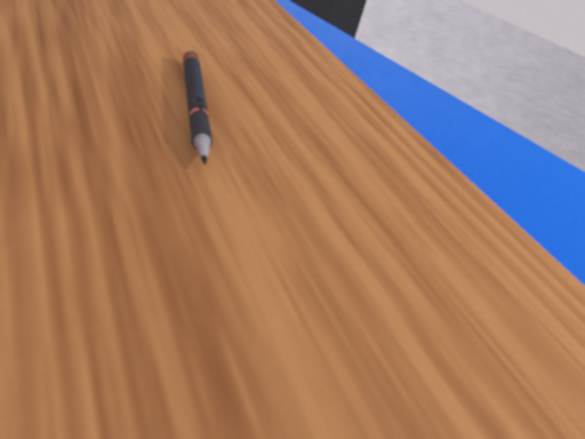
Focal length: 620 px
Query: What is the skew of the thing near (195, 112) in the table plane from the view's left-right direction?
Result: 79°
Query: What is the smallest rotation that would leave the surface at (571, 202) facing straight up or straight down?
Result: 0°
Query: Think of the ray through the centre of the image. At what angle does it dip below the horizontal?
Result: 31°
